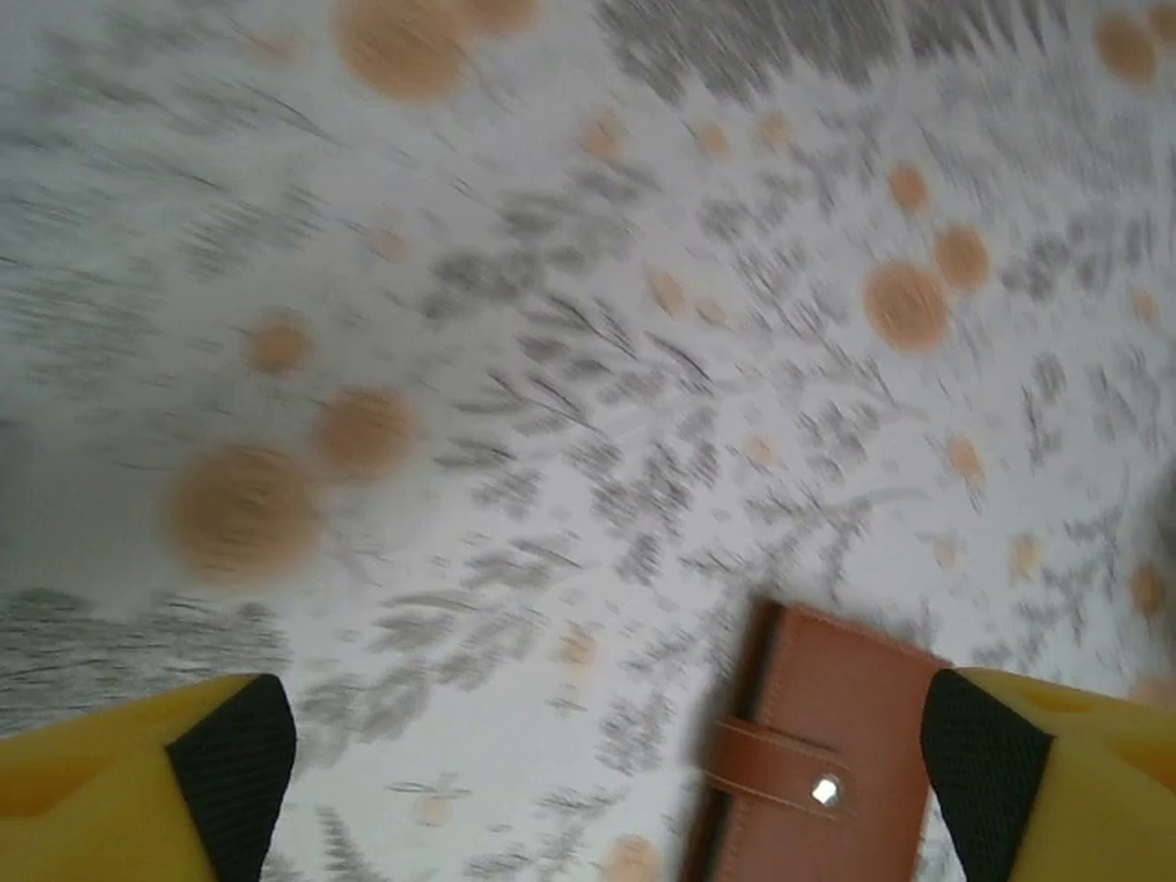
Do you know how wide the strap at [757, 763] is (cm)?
2 cm

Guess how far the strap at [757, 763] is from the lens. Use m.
0.22 m

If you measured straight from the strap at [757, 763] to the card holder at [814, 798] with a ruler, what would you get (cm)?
2 cm

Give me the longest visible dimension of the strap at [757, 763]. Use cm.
5 cm

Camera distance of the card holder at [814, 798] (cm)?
22 cm

